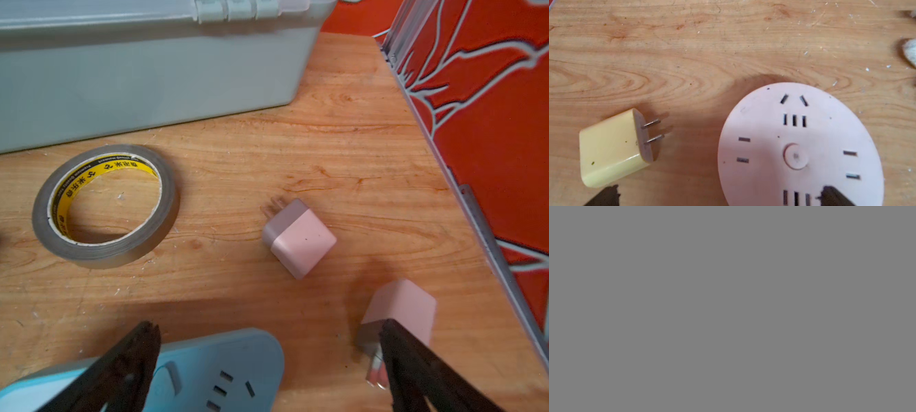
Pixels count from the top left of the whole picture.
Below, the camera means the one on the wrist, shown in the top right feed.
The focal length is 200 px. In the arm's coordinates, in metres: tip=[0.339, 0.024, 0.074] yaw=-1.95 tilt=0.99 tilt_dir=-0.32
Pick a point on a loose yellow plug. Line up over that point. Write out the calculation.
Loose yellow plug: at (615, 148)
Where the gripper would land: (723, 199)
Error right in the image ≈ -0.077 m
Error up in the image ≈ 0.031 m
Image right, in the arm's axes = (cos(yaw), sin(yaw)) = (cos(-1.95), sin(-1.95)) = (-0.370, -0.929)
Image up, in the arm's axes = (-sin(yaw), cos(yaw)) = (0.929, -0.370)
Move = error right · image right + error up · image up = -0.077 · (-0.370, -0.929) + 0.031 · (0.929, -0.370) = (0.057, 0.060) m
Target = tip + move = (0.339, 0.024) + (0.057, 0.060) = (0.396, 0.084) m
Length of the move = √(0.057² + 0.060²) = 0.083 m
Lined up to begin with (within 0.02 m)? 0.083 ≥ 0.02, so no
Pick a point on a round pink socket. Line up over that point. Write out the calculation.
Round pink socket: at (800, 169)
Where the gripper would land: (723, 199)
Error right in the image ≈ 0.048 m
Error up in the image ≈ 0.013 m
Image right, in the arm's axes = (cos(yaw), sin(yaw)) = (cos(-1.95), sin(-1.95)) = (-0.370, -0.929)
Image up, in the arm's axes = (-sin(yaw), cos(yaw)) = (0.929, -0.370)
Move = error right · image right + error up · image up = 0.048 · (-0.370, -0.929) + 0.013 · (0.929, -0.370) = (-0.006, -0.049) m
Target = tip + move = (0.339, 0.024) + (-0.006, -0.049) = (0.333, -0.025) m
Length of the move = √((-0.006)² + (-0.049)²) = 0.049 m
Lined up to begin with (within 0.02 m)? 0.049 ≥ 0.02, so no
